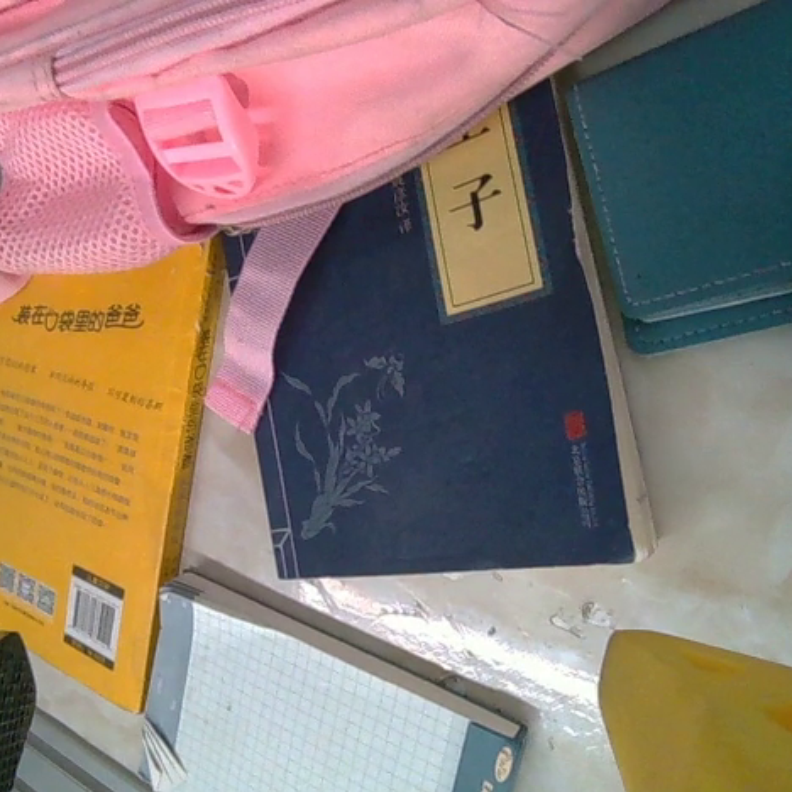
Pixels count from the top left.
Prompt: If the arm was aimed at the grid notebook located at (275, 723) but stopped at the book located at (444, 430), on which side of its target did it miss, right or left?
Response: right

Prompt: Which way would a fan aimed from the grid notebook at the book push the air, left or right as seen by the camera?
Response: right

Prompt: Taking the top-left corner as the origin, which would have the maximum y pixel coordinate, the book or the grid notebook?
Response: the grid notebook

